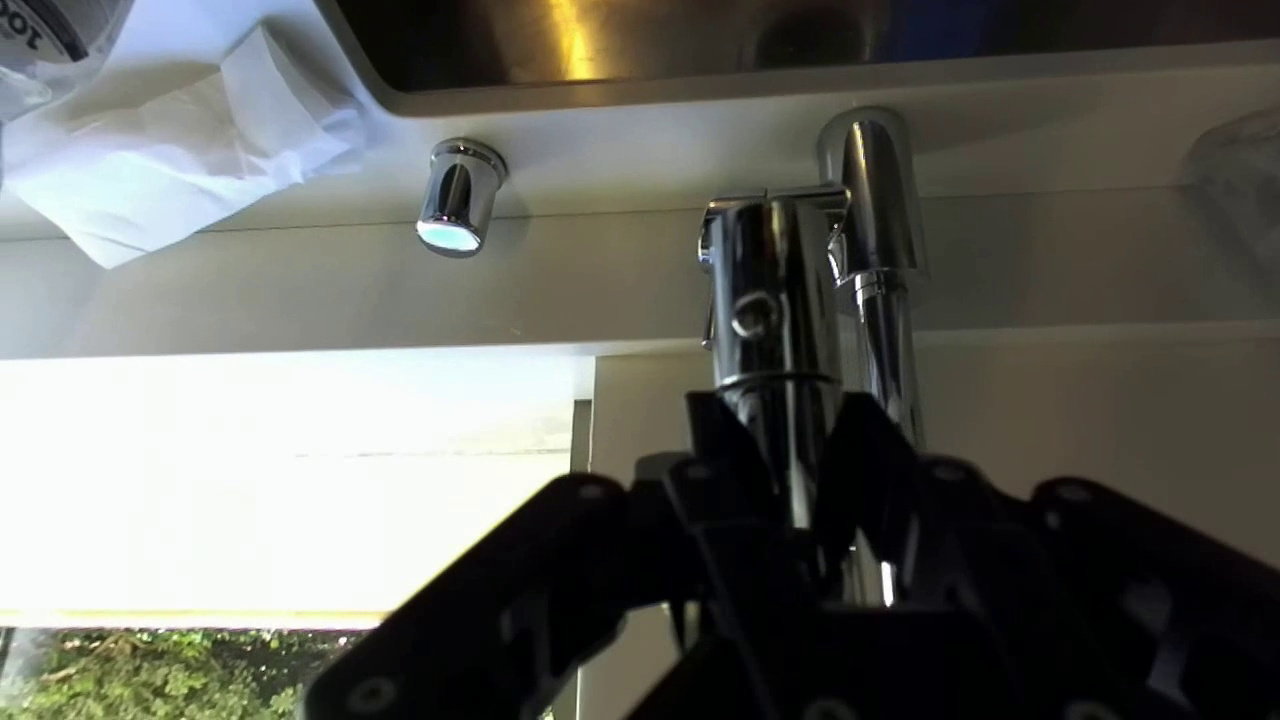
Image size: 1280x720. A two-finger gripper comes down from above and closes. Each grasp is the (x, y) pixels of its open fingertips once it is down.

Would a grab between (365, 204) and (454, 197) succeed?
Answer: No

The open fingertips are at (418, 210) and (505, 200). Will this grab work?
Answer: Yes

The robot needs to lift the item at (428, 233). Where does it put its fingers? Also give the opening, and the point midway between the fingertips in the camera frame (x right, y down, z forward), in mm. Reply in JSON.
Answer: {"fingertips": [[406, 188], [509, 210]], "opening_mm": 62, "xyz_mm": [-115, -101, 452]}

